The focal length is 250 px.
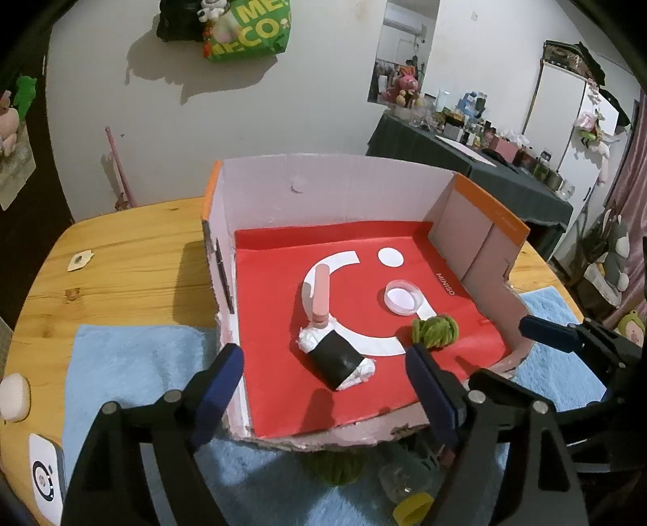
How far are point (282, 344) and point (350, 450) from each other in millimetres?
101

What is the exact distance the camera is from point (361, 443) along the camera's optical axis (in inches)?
4.61

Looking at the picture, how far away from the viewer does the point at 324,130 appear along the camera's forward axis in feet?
3.513

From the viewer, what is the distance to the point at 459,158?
2.145 feet

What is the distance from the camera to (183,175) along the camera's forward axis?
102.8 centimetres

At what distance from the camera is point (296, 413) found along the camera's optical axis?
0.158 meters

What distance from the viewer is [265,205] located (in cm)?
24.3

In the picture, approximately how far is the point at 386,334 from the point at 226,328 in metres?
0.139

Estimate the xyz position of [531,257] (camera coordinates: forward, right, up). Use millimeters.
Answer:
(381, 434, 47)

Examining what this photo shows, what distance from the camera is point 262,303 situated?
8.91 inches

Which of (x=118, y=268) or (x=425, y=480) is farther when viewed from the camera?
(x=118, y=268)

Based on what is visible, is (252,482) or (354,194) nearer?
(252,482)

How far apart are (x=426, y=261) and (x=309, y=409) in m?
0.227

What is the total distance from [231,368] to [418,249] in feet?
0.927

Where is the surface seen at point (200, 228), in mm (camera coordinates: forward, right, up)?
(304, -169, 70)

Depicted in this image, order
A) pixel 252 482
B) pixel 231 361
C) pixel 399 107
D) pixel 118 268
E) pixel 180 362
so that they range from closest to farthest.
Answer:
pixel 231 361 < pixel 252 482 < pixel 180 362 < pixel 118 268 < pixel 399 107

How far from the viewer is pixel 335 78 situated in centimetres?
86.7
